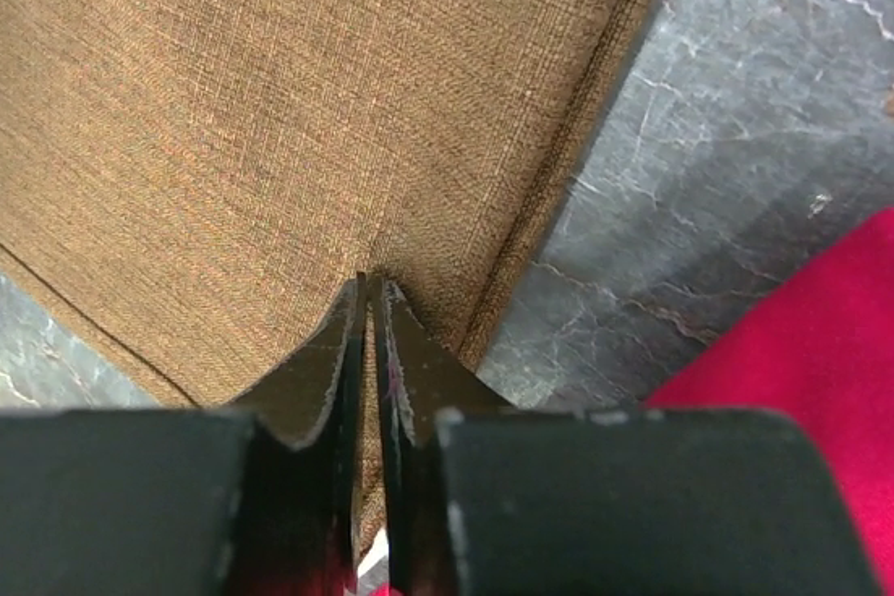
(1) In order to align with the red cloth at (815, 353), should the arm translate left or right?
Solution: Going by the photo, right.
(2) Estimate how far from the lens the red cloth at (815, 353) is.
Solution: About 3.7 inches from the camera.
